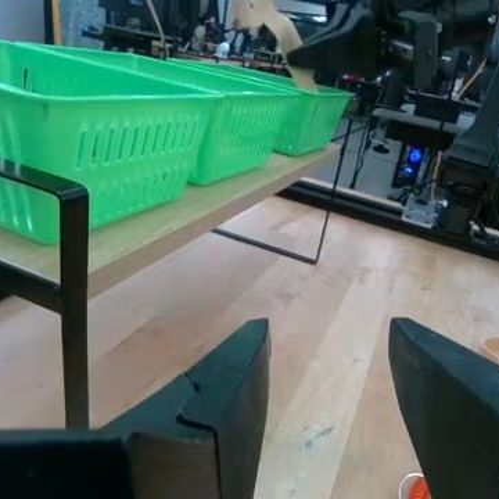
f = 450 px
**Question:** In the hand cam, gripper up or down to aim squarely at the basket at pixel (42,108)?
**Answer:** up

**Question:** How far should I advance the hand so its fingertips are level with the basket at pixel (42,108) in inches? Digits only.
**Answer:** 1.8

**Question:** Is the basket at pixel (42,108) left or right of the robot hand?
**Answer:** left

